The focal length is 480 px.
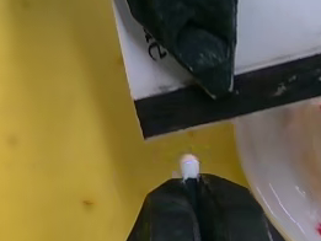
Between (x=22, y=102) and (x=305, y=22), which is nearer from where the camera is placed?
(x=305, y=22)

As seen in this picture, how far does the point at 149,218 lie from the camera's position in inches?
3.05

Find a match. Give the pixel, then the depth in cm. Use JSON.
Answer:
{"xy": [188, 167], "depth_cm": 10.5}

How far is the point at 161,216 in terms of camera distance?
0.08 m

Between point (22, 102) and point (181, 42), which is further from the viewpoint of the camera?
point (22, 102)

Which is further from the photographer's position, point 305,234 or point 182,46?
point 305,234

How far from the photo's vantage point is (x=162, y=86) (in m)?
0.13

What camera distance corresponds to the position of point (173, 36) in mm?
123

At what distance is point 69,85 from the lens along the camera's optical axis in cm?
19.2

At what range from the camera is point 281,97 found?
13.1 centimetres

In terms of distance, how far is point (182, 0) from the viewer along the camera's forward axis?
4.79 inches

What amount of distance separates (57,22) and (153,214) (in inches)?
5.66

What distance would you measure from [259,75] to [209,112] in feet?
0.06

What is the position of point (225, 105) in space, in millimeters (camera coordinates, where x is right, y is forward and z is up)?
(18, 132, 4)

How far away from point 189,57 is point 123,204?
0.07 metres

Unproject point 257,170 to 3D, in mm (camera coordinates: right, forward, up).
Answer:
(39, 194, -20)

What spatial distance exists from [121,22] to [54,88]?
66 millimetres

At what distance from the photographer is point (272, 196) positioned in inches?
7.54
